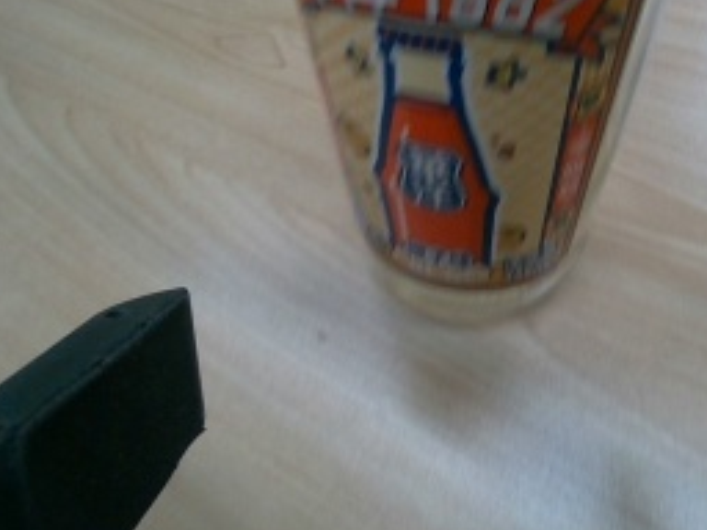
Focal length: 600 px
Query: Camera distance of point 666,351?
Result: About 140mm from the camera.
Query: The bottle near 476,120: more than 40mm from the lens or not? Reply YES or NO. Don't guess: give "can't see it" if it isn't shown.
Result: YES
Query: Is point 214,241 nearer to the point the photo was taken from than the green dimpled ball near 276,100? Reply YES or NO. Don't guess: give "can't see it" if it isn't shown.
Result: can't see it
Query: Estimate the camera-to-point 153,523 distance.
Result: The depth is 143mm.
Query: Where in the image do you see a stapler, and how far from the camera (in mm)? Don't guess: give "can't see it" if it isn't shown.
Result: can't see it
